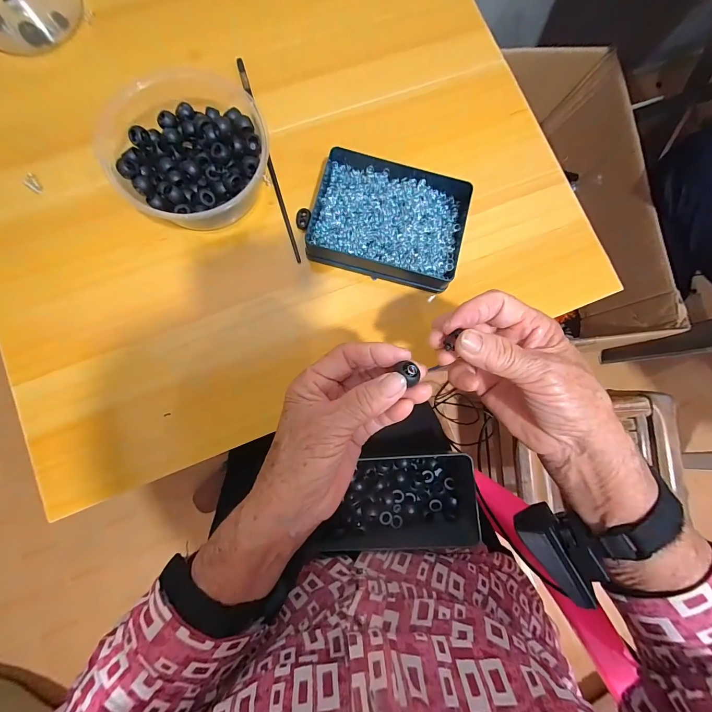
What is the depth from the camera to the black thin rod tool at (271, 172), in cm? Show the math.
Edge pixels: (238, 57), (298, 262)
Real size across the view ~ 22.6 cm
Size in the image = sqrt((298 - 238)**2 + (262 - 57)**2) = 214 px
Focal length ~ 330 px
Depth = focal length * real size / size in the image = 330 * 22.6 / 214 = 34.9 cm
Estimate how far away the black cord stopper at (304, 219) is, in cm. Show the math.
Edge pixels: (305, 208), (300, 230)
Real size across the view ~ 2.3 cm
Size in the image = sqrt((305 - 300)**2 + (230 - 208)**2) = 23 px
Depth = focal length * real size / size in the image = 330 * 2.3 / 23 = 33.0 cm
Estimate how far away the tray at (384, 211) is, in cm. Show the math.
Edge pixels: (297, 212), (459, 255)
Real size across the view ~ 17.0 cm
Size in the image = sqrt((459 - 297)**2 + (255 - 212)**2) = 168 px
Depth = focal length * real size / size in the image = 330 * 17.0 / 168 = 33.4 cm
